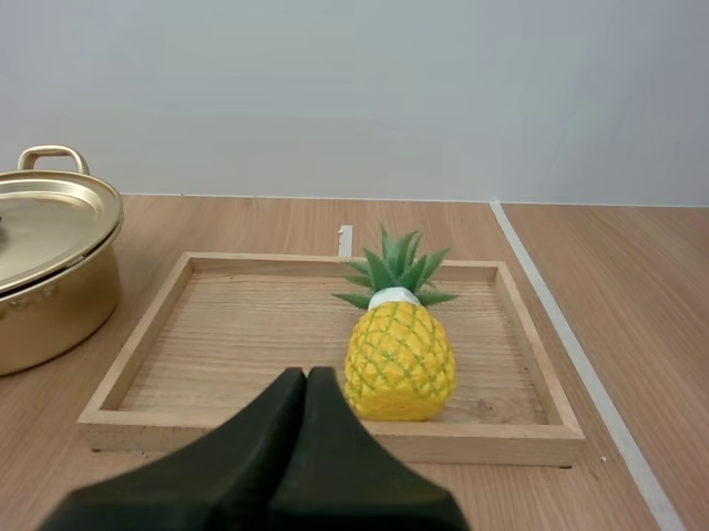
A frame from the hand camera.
1. How far into the scene is the pot at pixel [44, 315], counting from the camera in m? Just the number.
0.258
2. How far into the scene is the tray at pixel [465, 441], counting from the camera in m? Just the number.
0.219
3. How far into the scene is the pineapple at pixel [399, 358], counting from the camera in m? Just the number.
0.207
4. How far into the scene is the spot at [22, 166], counting from the camera in m? Just the number.
0.345
